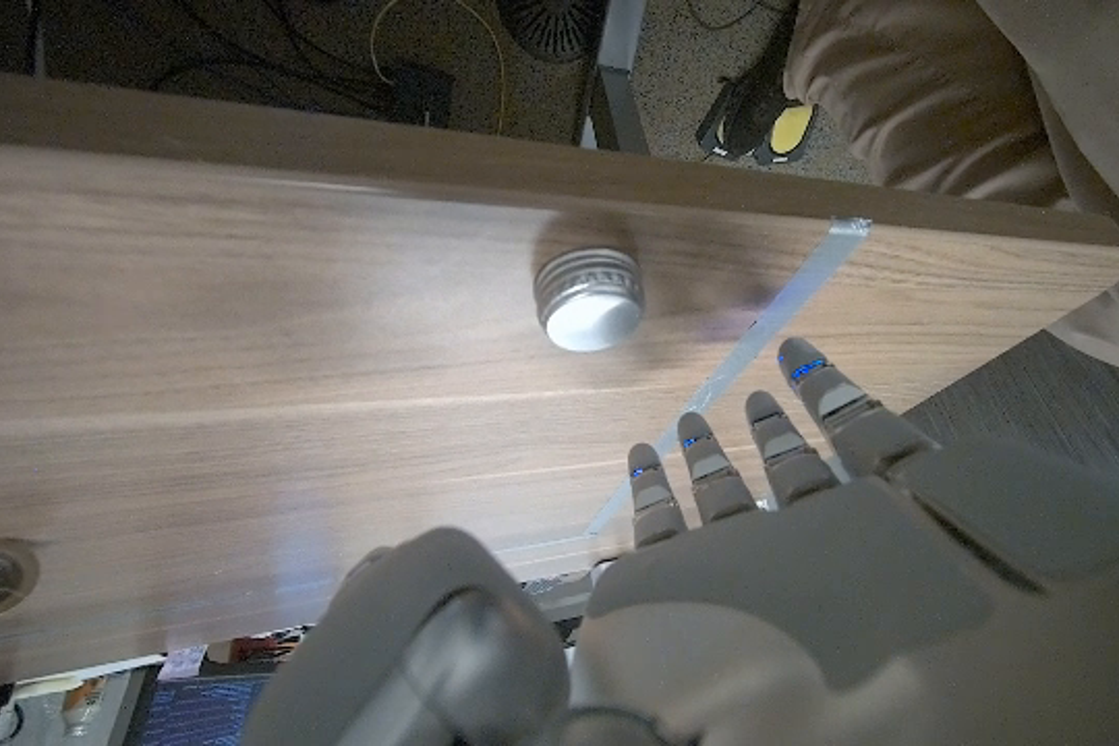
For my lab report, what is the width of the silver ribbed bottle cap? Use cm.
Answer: about 3.6 cm
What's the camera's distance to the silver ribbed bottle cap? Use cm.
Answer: about 15.2 cm
